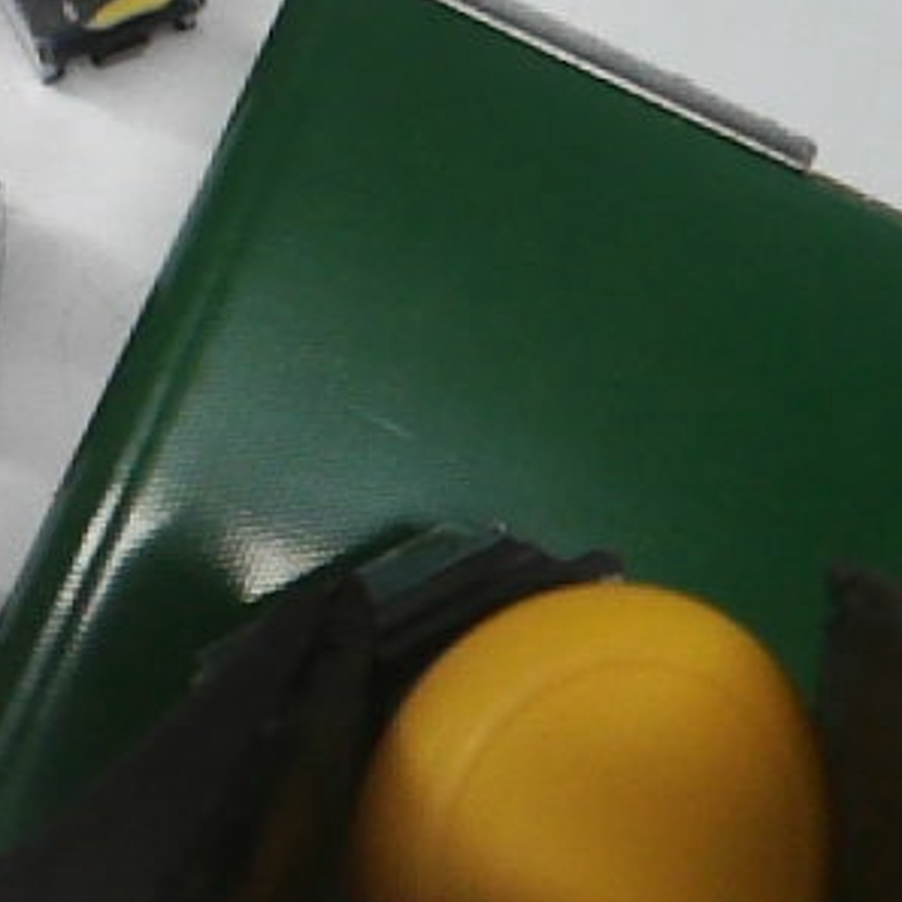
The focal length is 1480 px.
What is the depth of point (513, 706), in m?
0.108
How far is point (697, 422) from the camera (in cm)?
21.1
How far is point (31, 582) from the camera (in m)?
0.187
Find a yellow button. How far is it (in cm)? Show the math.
Position in the image: (594, 833)
Edge pixels: (355, 856), (827, 856)
Size in the image = 827 − 355 = 472 px
Physical size ≈ 3.6 cm
Distance = focal length × physical size ÷ size in the image = 1480 × 3.6 ÷ 472 = 11.3 cm
